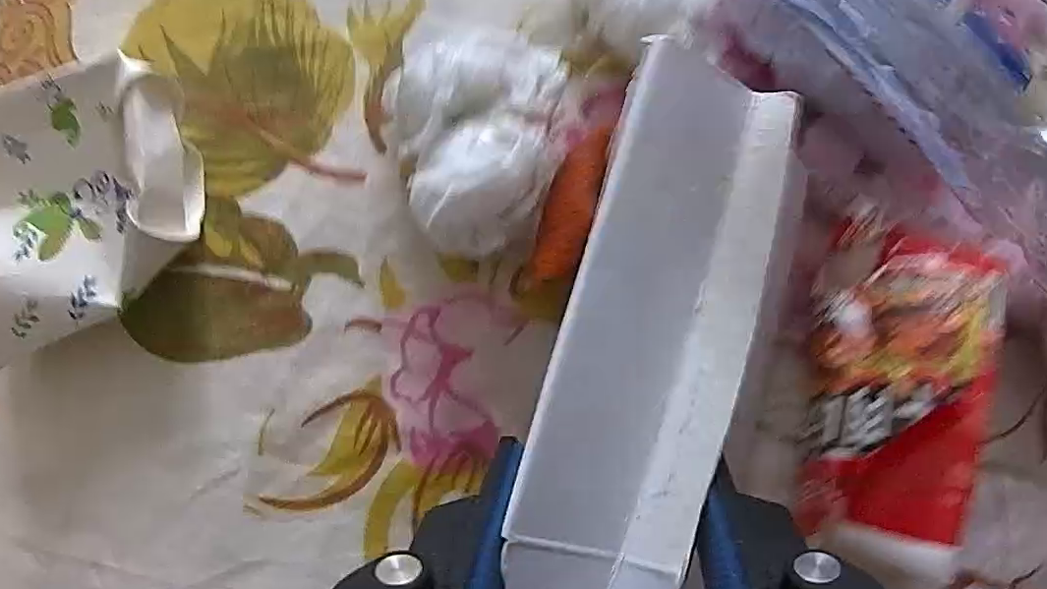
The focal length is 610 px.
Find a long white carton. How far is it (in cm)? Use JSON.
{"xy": [682, 274], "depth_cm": 11.2}
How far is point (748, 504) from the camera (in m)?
0.096
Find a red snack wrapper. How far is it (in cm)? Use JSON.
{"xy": [940, 292], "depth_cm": 15.2}
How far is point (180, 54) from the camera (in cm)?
15.6
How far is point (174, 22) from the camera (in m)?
0.157
